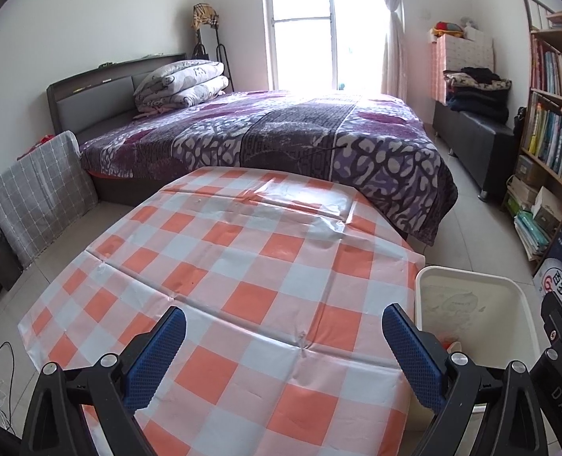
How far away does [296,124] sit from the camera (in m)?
0.67

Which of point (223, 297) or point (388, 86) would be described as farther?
point (388, 86)

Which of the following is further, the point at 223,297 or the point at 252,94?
the point at 252,94

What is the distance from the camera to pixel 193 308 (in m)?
0.30

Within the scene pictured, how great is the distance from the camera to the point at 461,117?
1164mm

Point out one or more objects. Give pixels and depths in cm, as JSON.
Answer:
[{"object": "orange-and-white checked cloth", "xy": [225, 280], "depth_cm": 33.5}, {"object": "purple cover", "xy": [289, 137], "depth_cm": 62.0}]

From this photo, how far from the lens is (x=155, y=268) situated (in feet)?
1.18

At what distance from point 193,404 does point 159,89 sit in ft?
6.31

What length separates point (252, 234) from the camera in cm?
41.5

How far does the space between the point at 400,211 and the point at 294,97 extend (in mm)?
1099

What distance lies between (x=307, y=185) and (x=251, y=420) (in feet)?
1.53

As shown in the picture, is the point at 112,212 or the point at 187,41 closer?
the point at 112,212

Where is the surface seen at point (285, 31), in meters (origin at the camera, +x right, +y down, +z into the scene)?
(0.041, -2.177, 2.056)

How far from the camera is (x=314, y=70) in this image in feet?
7.39

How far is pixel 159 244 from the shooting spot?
0.41 meters

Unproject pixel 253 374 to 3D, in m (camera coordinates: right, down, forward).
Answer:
(-0.030, 0.153, 0.223)

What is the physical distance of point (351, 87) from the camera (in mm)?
2254

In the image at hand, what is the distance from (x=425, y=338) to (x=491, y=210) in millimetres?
1296
